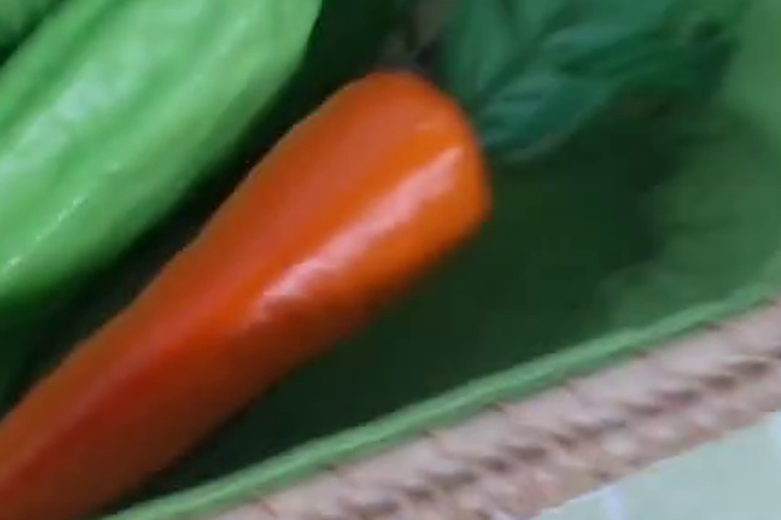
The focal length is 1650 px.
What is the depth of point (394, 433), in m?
0.29
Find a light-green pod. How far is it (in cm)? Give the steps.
Pixel: (103, 94)
Endpoints: (40, 23), (200, 184)
Span in the image = √((200 − 40)² + (184 − 23)²) = 227 px
Real span ≈ 4.8 cm
Distance = focal length × real span ÷ span in the image = 1650 × 4.8 ÷ 227 = 34.9 cm
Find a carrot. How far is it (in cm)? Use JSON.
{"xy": [213, 315], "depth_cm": 33.2}
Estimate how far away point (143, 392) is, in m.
0.33
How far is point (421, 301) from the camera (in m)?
0.40
